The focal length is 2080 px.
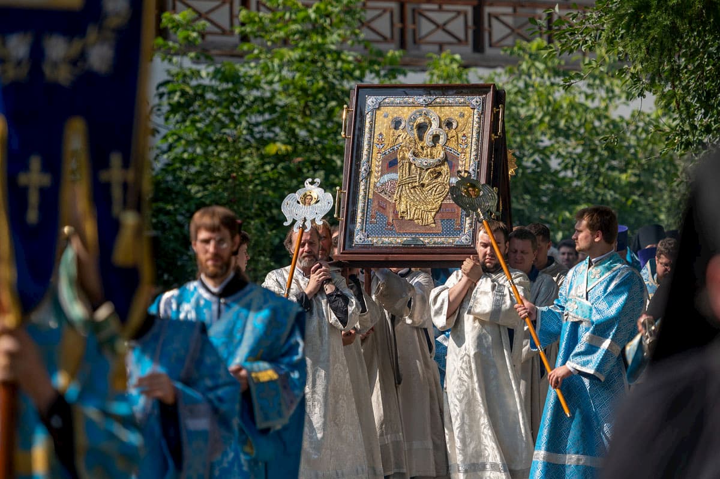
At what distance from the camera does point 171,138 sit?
81.1ft

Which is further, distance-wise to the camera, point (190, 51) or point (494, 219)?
point (190, 51)

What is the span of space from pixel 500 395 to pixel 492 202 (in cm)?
247

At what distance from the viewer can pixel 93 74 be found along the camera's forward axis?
493cm

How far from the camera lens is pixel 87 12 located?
16.0 feet

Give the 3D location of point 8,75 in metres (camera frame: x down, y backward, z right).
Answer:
(-0.37, -4.72, -0.80)

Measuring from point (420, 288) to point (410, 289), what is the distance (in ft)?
2.37

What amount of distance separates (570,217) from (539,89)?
1806 mm

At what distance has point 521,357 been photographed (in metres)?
15.4

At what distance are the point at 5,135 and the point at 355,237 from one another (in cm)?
865

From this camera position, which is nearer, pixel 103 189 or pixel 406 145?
pixel 103 189

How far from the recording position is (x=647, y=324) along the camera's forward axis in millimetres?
7242

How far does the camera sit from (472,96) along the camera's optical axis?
45.3 feet

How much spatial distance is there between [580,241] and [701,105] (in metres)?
1.11

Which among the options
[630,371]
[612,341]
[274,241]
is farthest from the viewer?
[274,241]

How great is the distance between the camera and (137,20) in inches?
199

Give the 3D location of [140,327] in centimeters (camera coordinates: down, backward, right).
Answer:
(29, -687, -73)

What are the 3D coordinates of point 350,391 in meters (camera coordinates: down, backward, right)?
(1.03, -14.07, -0.07)

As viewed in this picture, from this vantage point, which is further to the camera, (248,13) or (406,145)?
(248,13)

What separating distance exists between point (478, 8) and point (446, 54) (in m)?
5.60

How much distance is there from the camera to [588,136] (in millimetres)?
28483

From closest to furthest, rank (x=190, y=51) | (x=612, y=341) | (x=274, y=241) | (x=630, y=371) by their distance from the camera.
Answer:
(x=630, y=371)
(x=612, y=341)
(x=274, y=241)
(x=190, y=51)

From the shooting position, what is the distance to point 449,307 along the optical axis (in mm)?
14786
